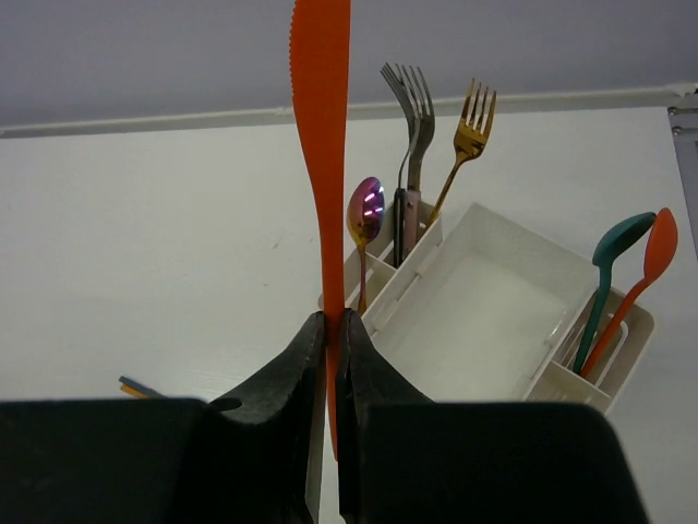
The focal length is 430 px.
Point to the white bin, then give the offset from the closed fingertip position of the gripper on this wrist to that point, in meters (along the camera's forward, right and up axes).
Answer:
[480,317], offset (0.288, 0.136, -0.033)

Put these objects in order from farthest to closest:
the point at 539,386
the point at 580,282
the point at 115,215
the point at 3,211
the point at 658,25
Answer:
the point at 3,211
the point at 115,215
the point at 658,25
the point at 580,282
the point at 539,386

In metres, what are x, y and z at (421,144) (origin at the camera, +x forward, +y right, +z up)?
(0.327, 0.053, 0.091)

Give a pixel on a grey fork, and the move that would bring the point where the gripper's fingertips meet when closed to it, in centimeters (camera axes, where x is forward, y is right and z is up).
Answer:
(410, 98), offset (15.3, 4.7, 13.6)

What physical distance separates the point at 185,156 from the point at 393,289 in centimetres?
43.0

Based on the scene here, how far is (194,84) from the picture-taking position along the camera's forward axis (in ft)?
1.98

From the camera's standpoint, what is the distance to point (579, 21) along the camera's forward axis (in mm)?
447

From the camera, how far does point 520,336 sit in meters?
0.42

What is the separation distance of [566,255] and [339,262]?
0.29 m

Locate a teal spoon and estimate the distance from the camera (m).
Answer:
(617, 242), 0.249 m

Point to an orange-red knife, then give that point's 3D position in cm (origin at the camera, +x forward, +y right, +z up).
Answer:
(322, 109), at (10.0, -0.7, 3.6)

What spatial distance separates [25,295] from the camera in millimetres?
581

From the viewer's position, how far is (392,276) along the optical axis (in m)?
0.33

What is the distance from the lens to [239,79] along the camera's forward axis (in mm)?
584

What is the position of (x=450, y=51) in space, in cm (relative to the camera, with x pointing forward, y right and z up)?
(50.3, 11.7, 25.0)

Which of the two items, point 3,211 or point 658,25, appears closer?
point 658,25

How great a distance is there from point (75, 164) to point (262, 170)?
32.5cm

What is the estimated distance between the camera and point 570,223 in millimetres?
461

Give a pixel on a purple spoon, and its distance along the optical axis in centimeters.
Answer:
(364,213), 33.9 centimeters

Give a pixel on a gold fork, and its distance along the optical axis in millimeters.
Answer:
[471, 122], 286 millimeters

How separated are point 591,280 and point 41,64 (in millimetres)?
744

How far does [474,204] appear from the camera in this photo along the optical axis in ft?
1.26

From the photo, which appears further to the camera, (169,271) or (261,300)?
(169,271)
